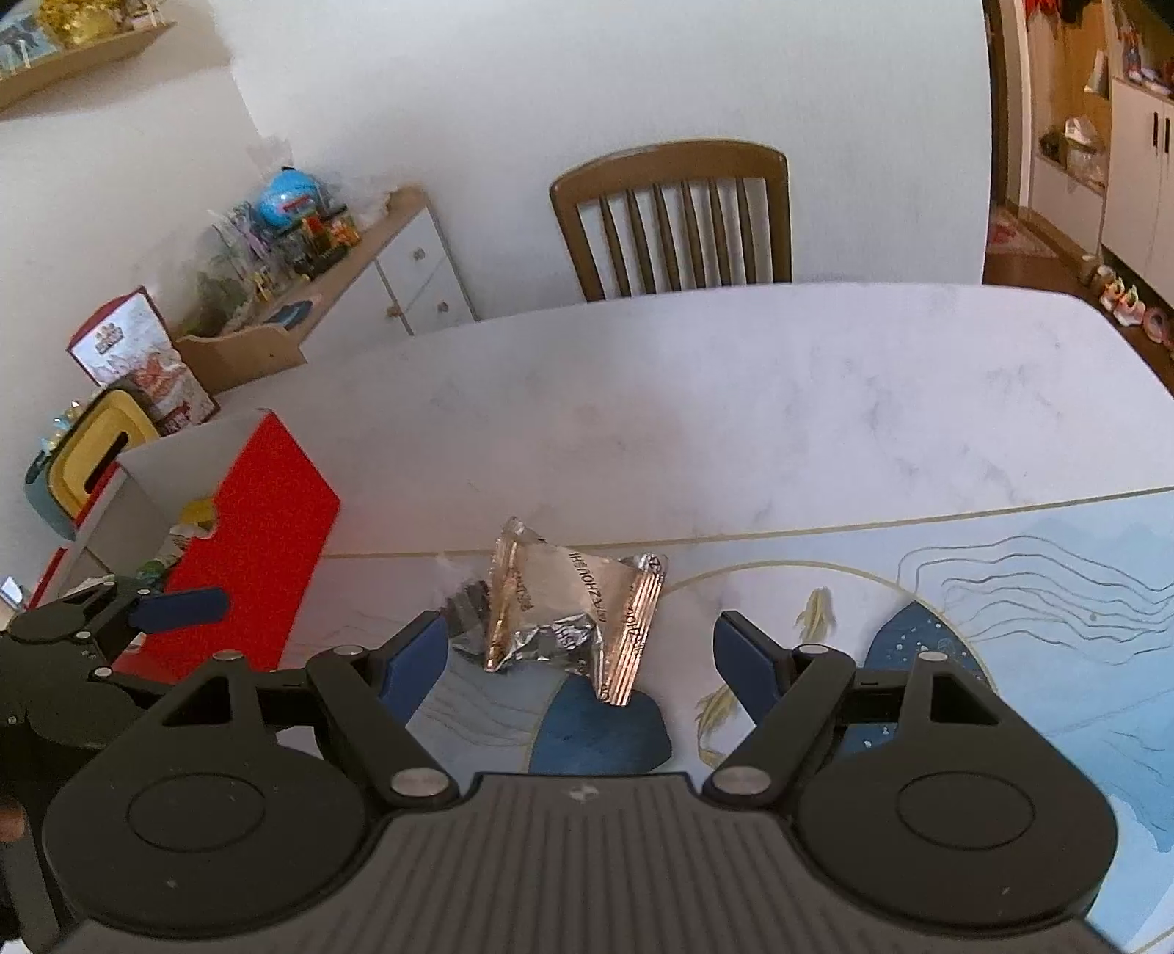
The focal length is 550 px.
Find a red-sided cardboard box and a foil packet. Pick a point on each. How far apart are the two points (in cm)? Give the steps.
Red-sided cardboard box: pixel (275, 505), depth: about 35.3 cm
Foil packet: pixel (577, 610), depth: about 25.9 cm
Gap in the image plane: about 22.2 cm
Depth gap = 35.3 - 25.9 = 9.4 cm
Distance = sqrt(gap in the image plane^2 + depth gap^2) = sqrt(22.2^2 + 9.4^2) = 24.1 cm
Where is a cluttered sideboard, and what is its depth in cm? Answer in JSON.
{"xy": [397, 286], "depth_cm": 92.6}
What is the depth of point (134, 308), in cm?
49.9
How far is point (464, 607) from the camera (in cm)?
28.6
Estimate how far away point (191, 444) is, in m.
0.396
